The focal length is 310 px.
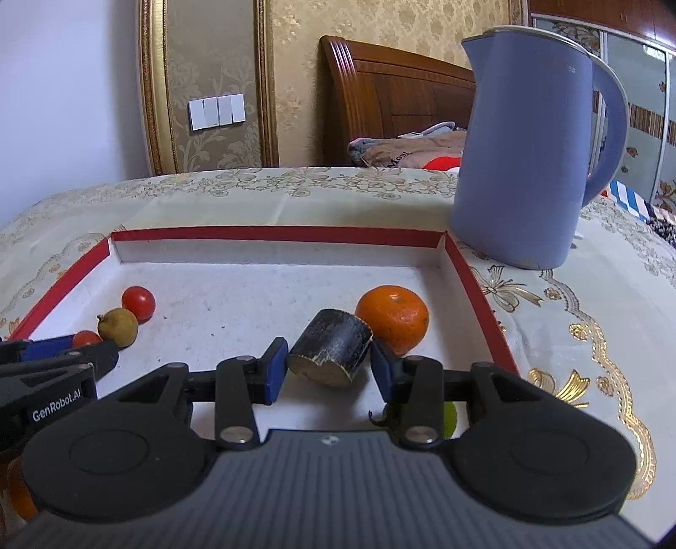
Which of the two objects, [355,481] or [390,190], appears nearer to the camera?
[355,481]

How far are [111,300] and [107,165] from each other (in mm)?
771

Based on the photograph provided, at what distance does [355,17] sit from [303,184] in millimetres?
1060

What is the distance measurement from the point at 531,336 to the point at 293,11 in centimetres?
117.9

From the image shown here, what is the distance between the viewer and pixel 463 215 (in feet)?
1.012

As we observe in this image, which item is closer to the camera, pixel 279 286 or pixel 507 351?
pixel 507 351

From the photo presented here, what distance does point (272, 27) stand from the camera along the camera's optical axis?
781mm

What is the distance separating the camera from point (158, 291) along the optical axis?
0.239 m

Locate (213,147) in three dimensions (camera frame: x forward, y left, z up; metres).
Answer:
(0.864, 0.350, 0.363)

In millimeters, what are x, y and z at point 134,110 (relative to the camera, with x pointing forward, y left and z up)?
(720, 577, 466)

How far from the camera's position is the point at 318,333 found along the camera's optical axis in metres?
0.137

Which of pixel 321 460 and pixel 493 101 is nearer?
pixel 321 460

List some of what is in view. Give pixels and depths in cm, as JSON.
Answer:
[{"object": "dark stub", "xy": [332, 353], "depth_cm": 12.9}]

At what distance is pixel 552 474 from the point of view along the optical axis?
3.6 centimetres

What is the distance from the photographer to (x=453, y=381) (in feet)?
0.290

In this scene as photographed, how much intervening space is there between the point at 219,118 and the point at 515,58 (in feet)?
2.760

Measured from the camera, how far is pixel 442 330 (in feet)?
0.655

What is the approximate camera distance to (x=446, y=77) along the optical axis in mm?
1375
